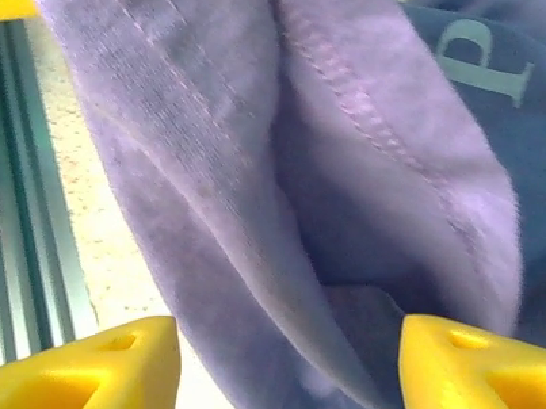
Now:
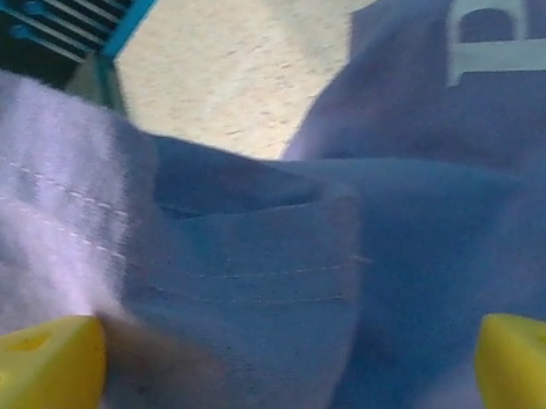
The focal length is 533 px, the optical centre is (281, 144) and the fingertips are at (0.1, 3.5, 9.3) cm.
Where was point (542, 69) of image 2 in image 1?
[491, 90]
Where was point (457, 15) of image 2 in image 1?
[447, 37]
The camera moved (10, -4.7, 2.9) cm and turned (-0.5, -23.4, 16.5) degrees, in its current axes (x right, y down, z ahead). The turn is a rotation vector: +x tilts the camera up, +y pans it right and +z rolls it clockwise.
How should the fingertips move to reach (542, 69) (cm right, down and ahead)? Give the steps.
Match in image 1: (491, 90)
Lens distortion: small
With the camera's turn undone = (491, 90) rotated by (0.5, 23.4, -16.5) degrees = (772, -44)
Parallax in x = 772 − 542 = 230 px
Pixels from centre = 772 − 281 = 491 px
Depth = (focal length × move right − pixels from centre × move ahead) / parallax = (533 × 10 − 491 × 2.9) / 230 = (5330 − 1423.9) / 230 = 3906.1 / 230 = 17.0 cm
Right of the camera = (x − centre x) × depth / focal length = (542 − 281) × 17.0 / 533 = 8.3 cm
Down from the camera = (y − centre y) × depth / focal length = (69 − 144) × 17.0 / 533 = -2.4 cm
Offset = (right, down, depth) − fingertips = (8.3, -2.4, 17.0) − (0.1, 3.5, 9.3) = (8.2, -5.9, 7.7) cm
Between the fingers? no
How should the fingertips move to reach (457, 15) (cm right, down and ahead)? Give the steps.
Match in image 1: (447, 37)
Lens distortion: small
With the camera's turn undone = (447, 37) rotated by (0.5, 23.4, -16.5) degrees = (683, -84)
Parallax in x = 683 − 457 = 226 px
Pixels from centre = 683 − 281 = 402 px
Depth = (focal length × move right − pixels from centre × move ahead) / parallax = (533 × 10 − 402 × 2.9) / 226 = (5330 − 1165.8) / 226 = 4164.2 / 226 = 18.4 cm
Right of the camera = (x − centre x) × depth / focal length = (457 − 281) × 18.4 / 533 = 6.1 cm
Down from the camera = (y − centre y) × depth / focal length = (15 − 144) × 18.4 / 533 = -4.5 cm
Offset = (right, down, depth) − fingertips = (6.1, -4.5, 18.4) − (0.1, 3.5, 9.3) = (6.0, -8.0, 9.1) cm
Between the fingers? no
